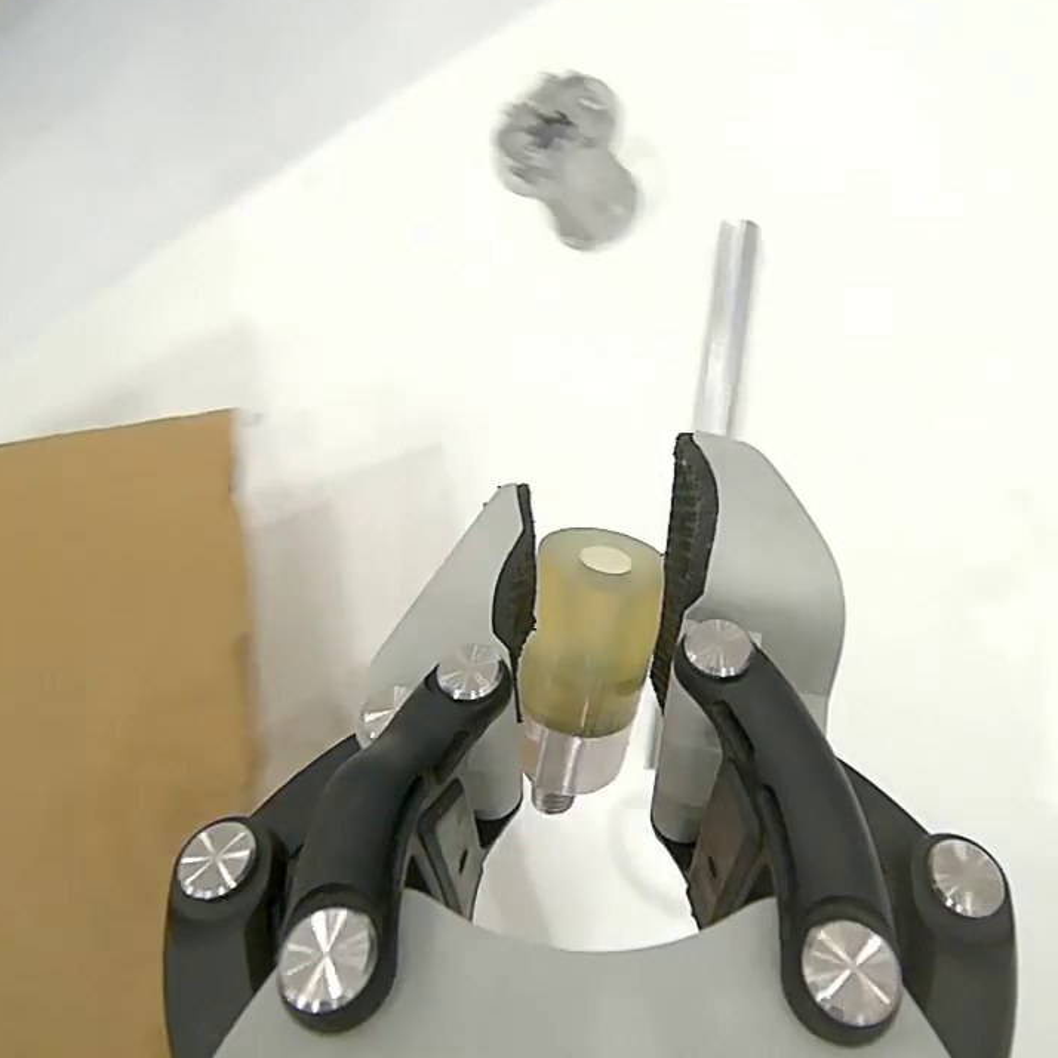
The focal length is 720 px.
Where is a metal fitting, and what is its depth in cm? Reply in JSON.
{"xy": [569, 156], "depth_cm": 28.9}
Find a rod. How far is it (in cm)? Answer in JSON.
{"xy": [728, 326], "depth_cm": 28.8}
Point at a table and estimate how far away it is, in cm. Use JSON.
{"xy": [1039, 460], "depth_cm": 25.0}
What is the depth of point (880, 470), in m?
0.268
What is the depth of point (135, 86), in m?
1.628
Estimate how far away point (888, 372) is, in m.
0.275
